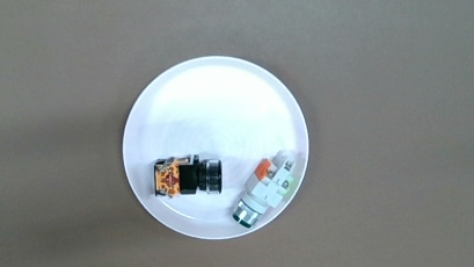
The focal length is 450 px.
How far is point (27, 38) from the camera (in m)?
0.431
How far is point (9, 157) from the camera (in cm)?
46.0
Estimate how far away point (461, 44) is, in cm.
44.2
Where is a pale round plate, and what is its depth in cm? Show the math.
Pixel: (214, 107)
Edge pixels: (123, 148), (307, 148)
Size in the image = 307 - 123 = 184 px
Actual size ~ 18.4 cm
Distance = focal length * actual size / size in the image = 450 * 18.4 / 184 = 45.0 cm
